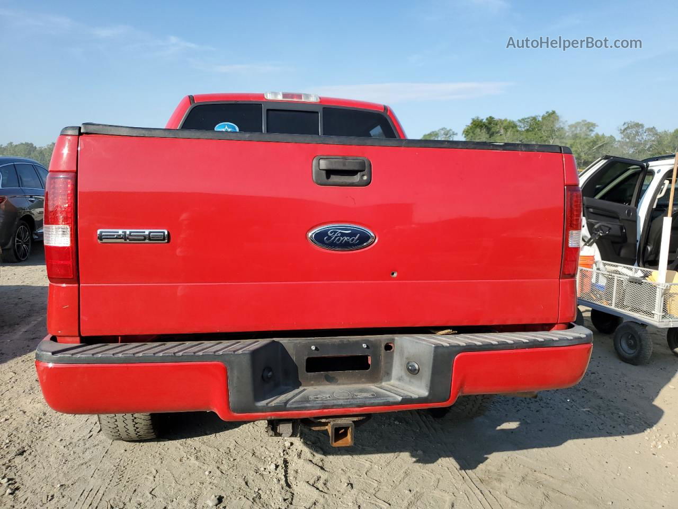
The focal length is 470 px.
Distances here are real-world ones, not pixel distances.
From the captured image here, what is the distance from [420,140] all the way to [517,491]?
1.96 metres

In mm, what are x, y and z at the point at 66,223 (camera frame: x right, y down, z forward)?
(-1096, -125, 1895)

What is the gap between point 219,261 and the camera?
2.03 m

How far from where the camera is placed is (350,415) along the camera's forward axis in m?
2.21

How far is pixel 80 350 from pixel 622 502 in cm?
284

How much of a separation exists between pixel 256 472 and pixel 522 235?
1958mm

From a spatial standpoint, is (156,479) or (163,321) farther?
(156,479)

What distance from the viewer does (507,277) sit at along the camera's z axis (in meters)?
2.28

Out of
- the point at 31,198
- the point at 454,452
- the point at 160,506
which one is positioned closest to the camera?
the point at 160,506

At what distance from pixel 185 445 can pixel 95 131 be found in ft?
6.52

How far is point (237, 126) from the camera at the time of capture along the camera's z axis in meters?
3.75

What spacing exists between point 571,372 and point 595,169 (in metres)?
4.40

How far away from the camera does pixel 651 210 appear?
223 inches

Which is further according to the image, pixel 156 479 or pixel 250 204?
pixel 156 479

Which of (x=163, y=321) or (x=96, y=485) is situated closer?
(x=163, y=321)

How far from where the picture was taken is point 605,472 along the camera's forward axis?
2.86m

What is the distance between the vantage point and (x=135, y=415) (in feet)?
8.92

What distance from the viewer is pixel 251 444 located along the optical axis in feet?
9.87

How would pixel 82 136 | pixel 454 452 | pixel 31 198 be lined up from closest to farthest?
pixel 82 136 → pixel 454 452 → pixel 31 198

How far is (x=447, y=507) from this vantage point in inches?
95.3

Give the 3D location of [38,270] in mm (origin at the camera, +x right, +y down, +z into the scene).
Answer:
(-5535, 297, 8672)

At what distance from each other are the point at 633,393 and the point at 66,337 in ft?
14.5

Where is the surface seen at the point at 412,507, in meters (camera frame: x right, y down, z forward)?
(0.38, 1.30, 2.41)
